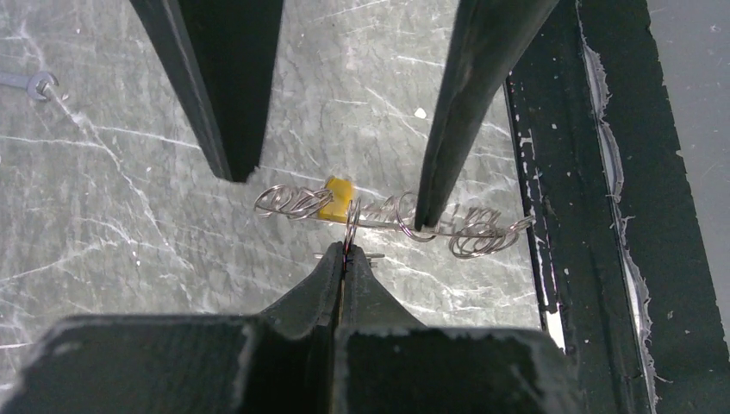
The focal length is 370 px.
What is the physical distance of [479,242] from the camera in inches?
12.08

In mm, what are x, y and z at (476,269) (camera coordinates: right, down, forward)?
(91, 51, 306)

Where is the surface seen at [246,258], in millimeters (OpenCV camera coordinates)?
(-109, 47, 342)

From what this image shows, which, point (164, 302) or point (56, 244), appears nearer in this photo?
point (164, 302)

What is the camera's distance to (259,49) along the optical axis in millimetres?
89

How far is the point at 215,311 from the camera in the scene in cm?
34.1

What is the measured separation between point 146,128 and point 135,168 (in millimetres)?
42

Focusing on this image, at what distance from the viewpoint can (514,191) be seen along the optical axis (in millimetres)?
308

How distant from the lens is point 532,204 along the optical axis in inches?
11.95

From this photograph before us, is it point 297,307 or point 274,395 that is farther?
point 297,307

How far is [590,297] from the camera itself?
286mm

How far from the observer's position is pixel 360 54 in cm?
34.7

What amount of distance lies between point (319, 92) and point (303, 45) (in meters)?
0.05

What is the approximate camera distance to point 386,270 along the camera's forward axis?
0.32 m

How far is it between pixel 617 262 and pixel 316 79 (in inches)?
11.73

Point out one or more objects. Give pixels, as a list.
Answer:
- keyring [391, 221]

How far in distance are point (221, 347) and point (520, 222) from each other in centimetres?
30.3

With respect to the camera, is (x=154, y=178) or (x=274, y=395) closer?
(x=274, y=395)
